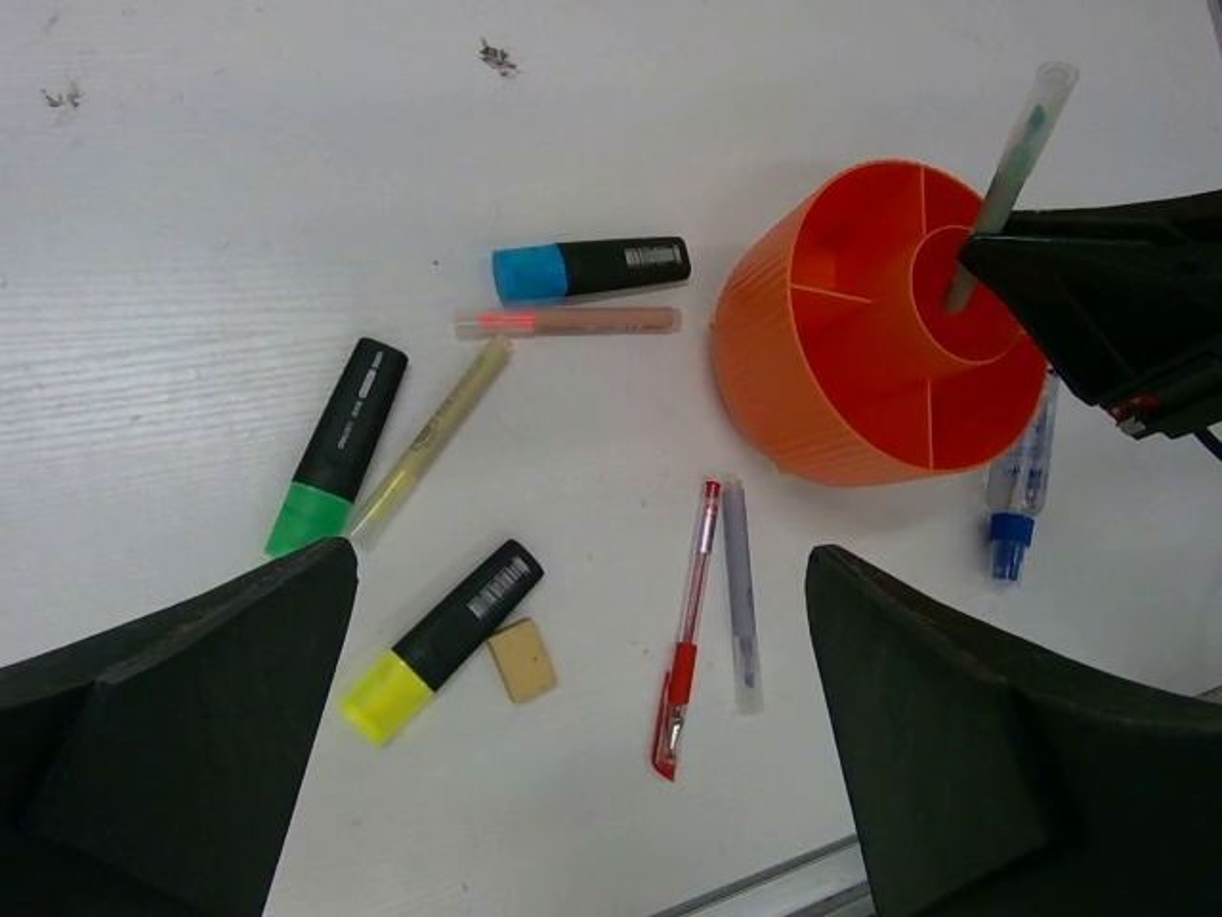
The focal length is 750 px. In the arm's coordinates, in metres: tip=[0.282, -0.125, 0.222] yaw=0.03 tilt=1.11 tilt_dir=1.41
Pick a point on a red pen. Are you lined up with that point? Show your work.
Red pen: at (676, 688)
Going straight down, the gripper lands at: (433, 589)
Gap right in the image ≈ 0.118 m
Gap up in the image ≈ -0.047 m
Image right, in the arm's axes = (cos(yaw), sin(yaw)) = (cos(0.03), sin(0.03)) = (1.000, 0.030)
Image up, in the arm's axes = (-sin(yaw), cos(yaw)) = (-0.030, 1.000)
Move = gap right * image right + gap up * image up = 0.118 * (1.000, 0.030) + (-0.047) * (-0.030, 1.000) = (0.119, -0.043) m
Target = tip + move = (0.282, -0.125) + (0.119, -0.043) = (0.401, -0.168) m
Distance to move = sqrt(0.119^2 + (-0.043)^2) = 0.127 m
Lined up (within 0.02 m)? 0.127 >= 0.02, so no
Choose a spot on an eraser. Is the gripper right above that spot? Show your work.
Eraser: at (520, 650)
Going straight down, the gripper lands at: (433, 589)
Gap right in the image ≈ 0.038 m
Gap up in the image ≈ -0.027 m
Image right, in the arm's axes = (cos(yaw), sin(yaw)) = (cos(0.03), sin(0.03)) = (1.000, 0.030)
Image up, in the arm's axes = (-sin(yaw), cos(yaw)) = (-0.030, 1.000)
Move = gap right * image right + gap up * image up = 0.038 * (1.000, 0.030) + (-0.027) * (-0.030, 1.000) = (0.039, -0.026) m
Target = tip + move = (0.282, -0.125) + (0.039, -0.026) = (0.321, -0.151) m
Distance to move = sqrt(0.039^2 + (-0.026)^2) = 0.047 m
Lined up (within 0.02 m)? 0.047 >= 0.02, so no
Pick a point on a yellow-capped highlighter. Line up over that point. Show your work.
Yellow-capped highlighter: at (405, 679)
Going straight down, the gripper lands at: (433, 589)
Gap right in the image ≈ -0.012 m
Gap up in the image ≈ -0.039 m
Image right, in the arm's axes = (cos(yaw), sin(yaw)) = (cos(0.03), sin(0.03)) = (1.000, 0.030)
Image up, in the arm's axes = (-sin(yaw), cos(yaw)) = (-0.030, 1.000)
Move = gap right * image right + gap up * image up = -0.012 * (1.000, 0.030) + (-0.039) * (-0.030, 1.000) = (-0.011, -0.039) m
Target = tip + move = (0.282, -0.125) + (-0.011, -0.039) = (0.271, -0.164) m
Distance to move = sqrt((-0.011)^2 + (-0.039)^2) = 0.041 m
Lined up before moving (within 0.02 m)? 0.041 >= 0.02, so no
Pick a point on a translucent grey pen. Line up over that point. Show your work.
Translucent grey pen: at (749, 692)
Going straight down, the gripper lands at: (433, 589)
Gap right in the image ≈ 0.162 m
Gap up in the image ≈ -0.051 m
Image right, in the arm's axes = (cos(yaw), sin(yaw)) = (cos(0.03), sin(0.03)) = (1.000, 0.030)
Image up, in the arm's axes = (-sin(yaw), cos(yaw)) = (-0.030, 1.000)
Move = gap right * image right + gap up * image up = 0.162 * (1.000, 0.030) + (-0.051) * (-0.030, 1.000) = (0.164, -0.046) m
Target = tip + move = (0.282, -0.125) + (0.164, -0.046) = (0.446, -0.171) m
Distance to move = sqrt(0.164^2 + (-0.046)^2) = 0.170 m
Lined up before moving (within 0.02 m)? 0.170 >= 0.02, so no
